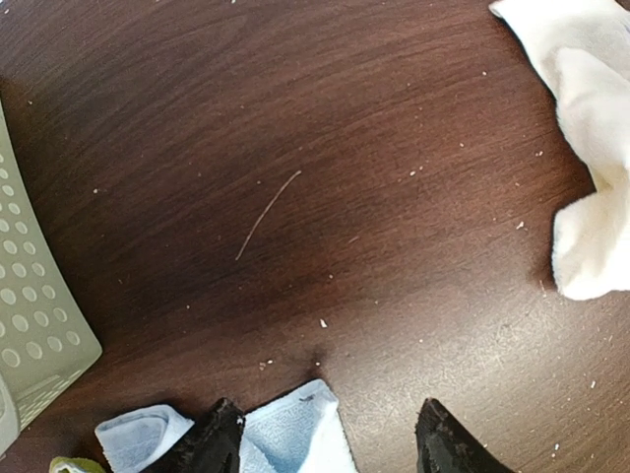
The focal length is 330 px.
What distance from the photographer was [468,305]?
0.16 m

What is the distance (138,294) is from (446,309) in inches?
6.57

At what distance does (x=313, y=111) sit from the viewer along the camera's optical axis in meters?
0.16

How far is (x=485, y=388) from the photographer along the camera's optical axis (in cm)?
16.3

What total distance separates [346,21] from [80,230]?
202mm

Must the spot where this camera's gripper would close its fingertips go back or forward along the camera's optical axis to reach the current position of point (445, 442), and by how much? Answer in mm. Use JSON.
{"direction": "back", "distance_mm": 25}

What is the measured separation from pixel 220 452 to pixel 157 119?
0.17m

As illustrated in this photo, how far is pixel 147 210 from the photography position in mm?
163

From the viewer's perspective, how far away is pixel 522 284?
0.536ft

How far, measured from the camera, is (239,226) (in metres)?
0.16

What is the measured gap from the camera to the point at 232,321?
16.3 centimetres

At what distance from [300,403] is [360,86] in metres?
0.17

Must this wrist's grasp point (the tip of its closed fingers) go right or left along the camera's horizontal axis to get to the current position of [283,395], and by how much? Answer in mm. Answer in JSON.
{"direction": "left", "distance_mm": 22}

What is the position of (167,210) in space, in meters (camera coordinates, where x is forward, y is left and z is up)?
(0.163, 0.083, 0.019)

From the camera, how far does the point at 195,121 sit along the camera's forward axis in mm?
164

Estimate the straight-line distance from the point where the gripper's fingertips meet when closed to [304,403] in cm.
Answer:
7.1

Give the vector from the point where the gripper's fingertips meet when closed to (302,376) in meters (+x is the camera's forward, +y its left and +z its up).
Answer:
(0.069, 0.012, -0.015)

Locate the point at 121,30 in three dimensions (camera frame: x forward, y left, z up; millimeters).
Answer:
(164, 138, 148)

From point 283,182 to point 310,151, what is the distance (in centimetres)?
2.1

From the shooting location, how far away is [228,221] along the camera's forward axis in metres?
0.16

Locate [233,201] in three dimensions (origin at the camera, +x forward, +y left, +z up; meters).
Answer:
(0.163, 0.045, 0.023)

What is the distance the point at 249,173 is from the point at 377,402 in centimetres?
13.8
